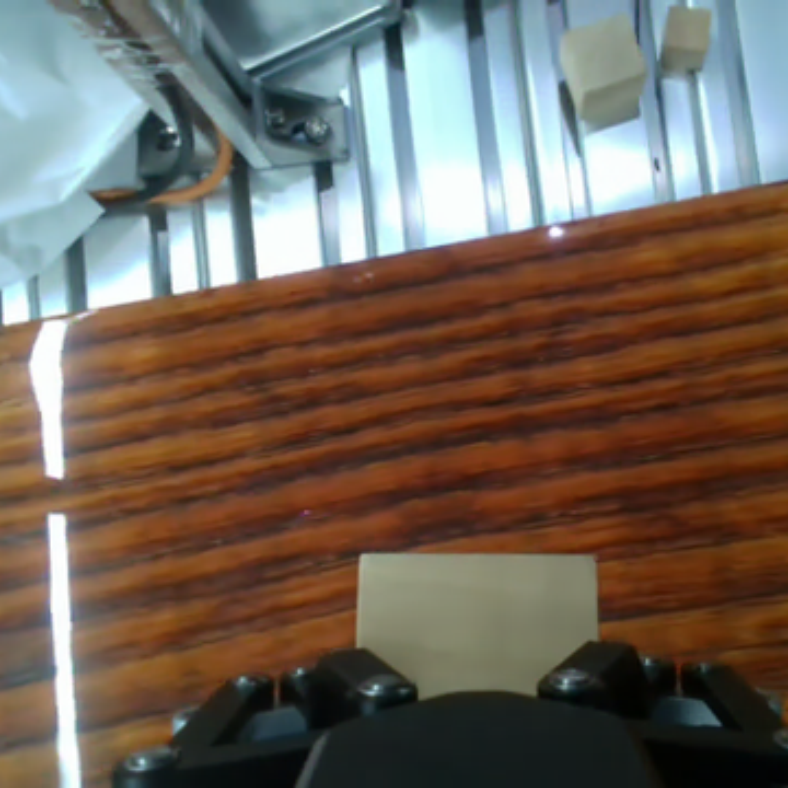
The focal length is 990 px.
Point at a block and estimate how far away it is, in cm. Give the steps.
Location: (603, 58)
Endpoints: (567, 85), (642, 61)
Apparent size = sqrt((642 - 567)**2 + (85 - 61)**2) = 79 px
Real size ~ 3.5 cm
Distance = focal length * real size / apparent size = 990 * 3.5 / 79 = 43.9 cm
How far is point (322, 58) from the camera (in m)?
0.473
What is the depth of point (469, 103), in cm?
47.0
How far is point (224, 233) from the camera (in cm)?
46.5
